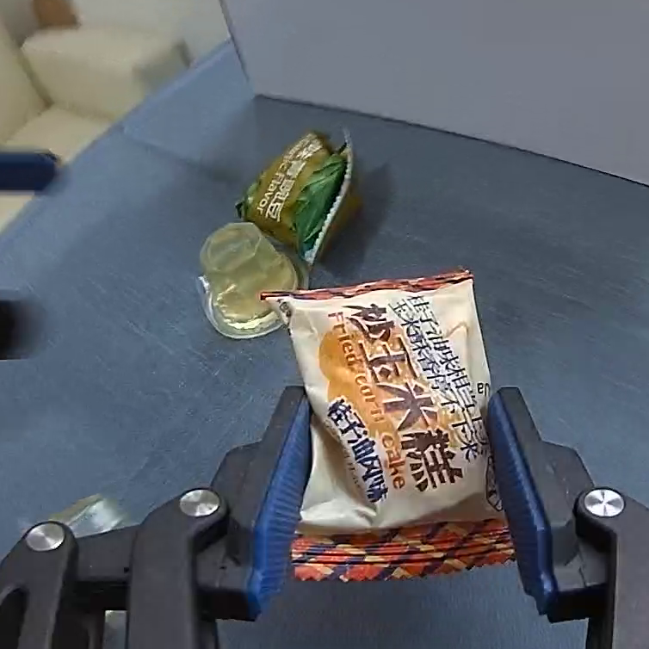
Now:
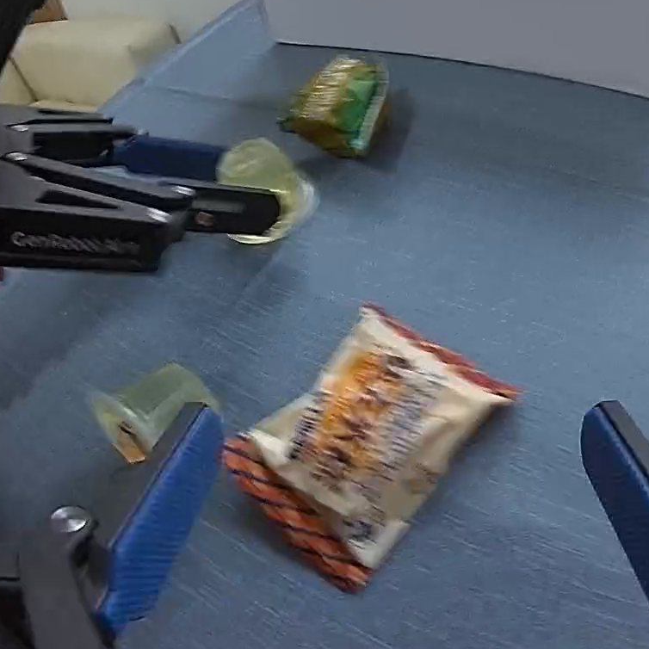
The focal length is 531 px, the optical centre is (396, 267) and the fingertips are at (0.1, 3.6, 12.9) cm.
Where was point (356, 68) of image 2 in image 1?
[317, 158]
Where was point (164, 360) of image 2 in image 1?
[101, 476]
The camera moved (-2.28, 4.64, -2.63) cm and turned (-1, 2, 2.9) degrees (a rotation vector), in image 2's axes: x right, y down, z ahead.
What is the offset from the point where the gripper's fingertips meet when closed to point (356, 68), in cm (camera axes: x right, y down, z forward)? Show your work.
Match in image 1: (317, 158)
Lens distortion: too large to triangulate
Estimated depth ≈ 23.6 cm
Right of the camera ≈ -1.9 cm
Down from the camera ≈ -9.3 cm
Offset = (right, down, depth) − fingertips = (-1.9, -9.3, 23.6) − (0.1, 3.6, 12.9) = (-2.0, -12.9, 10.7) cm
If I closed now, would that point be between the fingertips? no
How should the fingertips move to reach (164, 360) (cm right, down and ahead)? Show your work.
Match in image 1: (101, 476)
Lens distortion: too large to triangulate
Estimated depth ≈ 19.8 cm
Right of the camera ≈ -9.4 cm
Down from the camera ≈ 3.8 cm
Offset = (right, down, depth) − fingertips = (-9.4, 3.8, 19.8) − (0.1, 3.6, 12.9) = (-9.5, 0.2, 6.9) cm
If I closed now, would that point be between the fingertips? no
